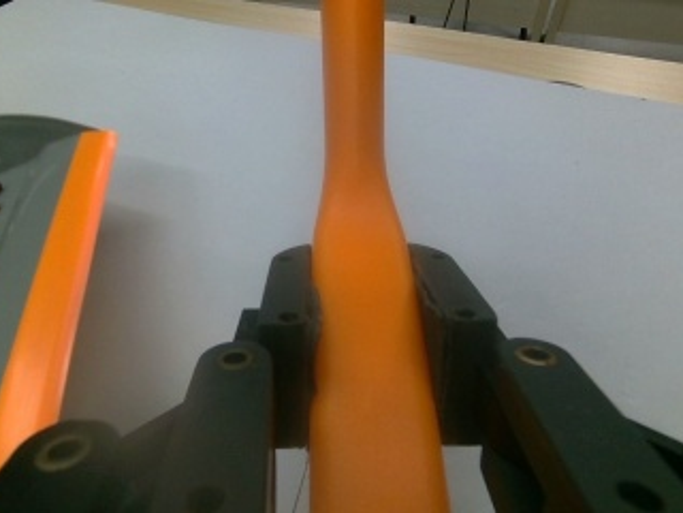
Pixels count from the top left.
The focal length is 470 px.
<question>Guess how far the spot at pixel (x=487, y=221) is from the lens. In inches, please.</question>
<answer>Relative to the camera, the spot at pixel (x=487, y=221) sits at a depth of 9.3 inches.</answer>
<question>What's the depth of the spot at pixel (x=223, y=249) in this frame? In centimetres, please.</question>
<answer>The depth of the spot at pixel (x=223, y=249) is 22.9 centimetres.</answer>
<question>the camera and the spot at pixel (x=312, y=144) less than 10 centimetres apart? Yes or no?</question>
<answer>No</answer>
